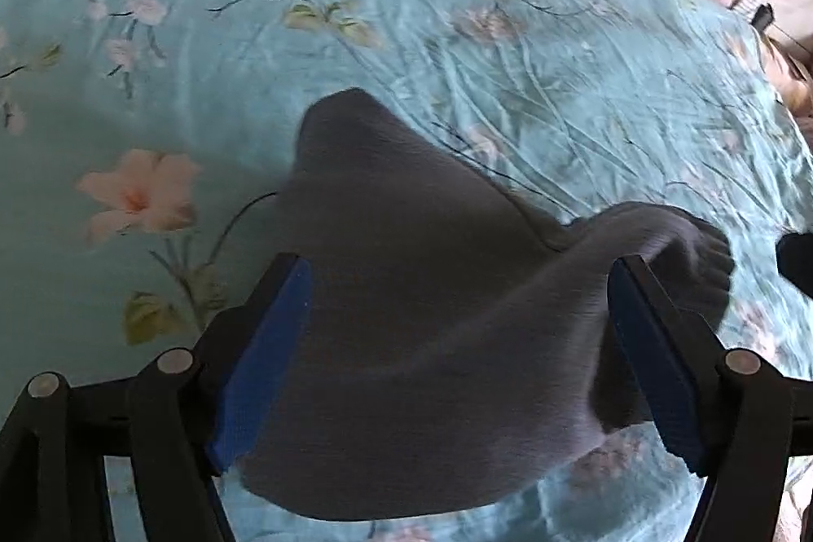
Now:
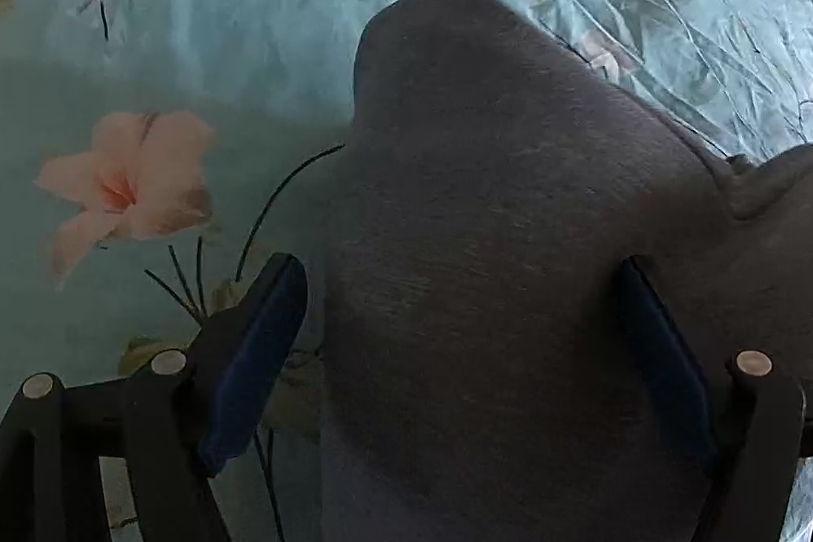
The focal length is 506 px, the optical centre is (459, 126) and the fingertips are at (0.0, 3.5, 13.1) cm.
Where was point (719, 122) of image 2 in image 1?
[578, 196]
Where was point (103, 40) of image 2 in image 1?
[127, 99]
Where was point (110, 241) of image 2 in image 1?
[127, 231]
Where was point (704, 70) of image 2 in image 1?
[572, 157]
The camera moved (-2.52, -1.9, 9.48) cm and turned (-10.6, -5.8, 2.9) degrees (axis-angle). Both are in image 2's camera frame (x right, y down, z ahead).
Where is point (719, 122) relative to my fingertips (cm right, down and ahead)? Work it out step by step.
Match in image 1: (578, 196)
Lens distortion: too large to triangulate
Estimated depth ≈ 27.6 cm
Right of the camera ≈ 15.7 cm
Down from the camera ≈ -0.2 cm
Offset = (right, down, depth) − fingertips = (15.7, -0.2, 27.6) − (0.0, 3.5, 13.1) = (15.7, -3.7, 14.5) cm
Would closing now pinch that exact spot? no
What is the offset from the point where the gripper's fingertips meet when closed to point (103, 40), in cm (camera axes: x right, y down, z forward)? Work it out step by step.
Match in image 1: (127, 99)
Lens distortion: large, but it mostly cancels out here
Corrected for the turn = (127, 99) rotated by (10.6, 5.8, -2.9) degrees = (186, 23)
Disparity in x = 186 − 103 = 83 px
Pixels from centre = 186 − 459 = -273 px
Depth = (focal length × move right − pixels from centre × move ahead) / disparity = (506 × (-2.52) − (-273) × 9.48) / 83 = (-1275.12 − (-2588.04)) / 83 = 1312.92 / 83 = 15.8 cm
Right of the camera ≈ -13.8 cm
Down from the camera ≈ -3.3 cm
Offset = (right, down, depth) − fingertips = (-13.8, -3.3, 15.8) − (0.0, 3.5, 13.1) = (-13.8, -6.8, 2.7) cm
Would closing now pinch that exact spot? no
